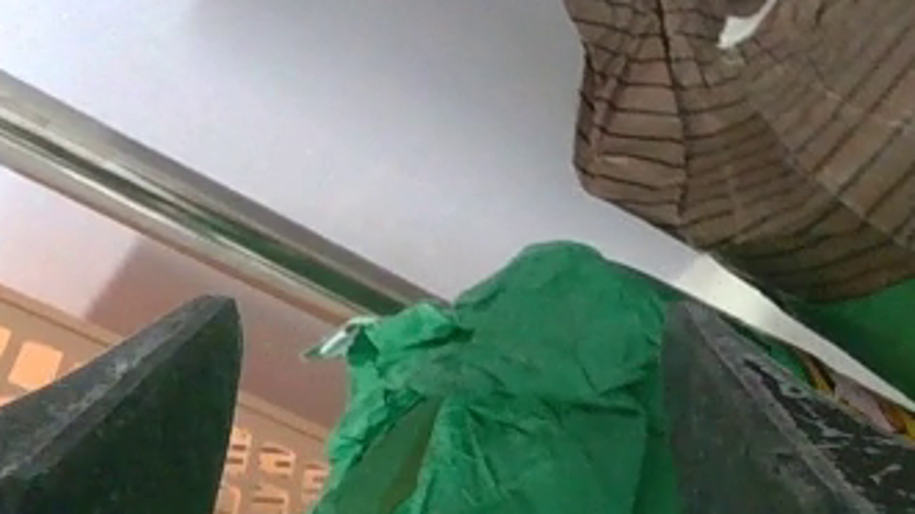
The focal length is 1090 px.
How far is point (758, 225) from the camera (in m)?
0.161
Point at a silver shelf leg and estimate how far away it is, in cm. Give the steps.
Location: (111, 164)
Opposite edges: (98, 212), (132, 143)
Size in the image = sqrt((132 - 98)^2 + (212 - 143)^2) = 77 px
Actual size: about 2.3 cm
Depth = focal length * actual size / size in the image = 1090 * 2.3 / 77 = 32.6 cm
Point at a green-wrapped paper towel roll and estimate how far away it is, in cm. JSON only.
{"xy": [523, 496], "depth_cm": 15.4}
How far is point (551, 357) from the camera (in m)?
0.162
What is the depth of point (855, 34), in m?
0.155
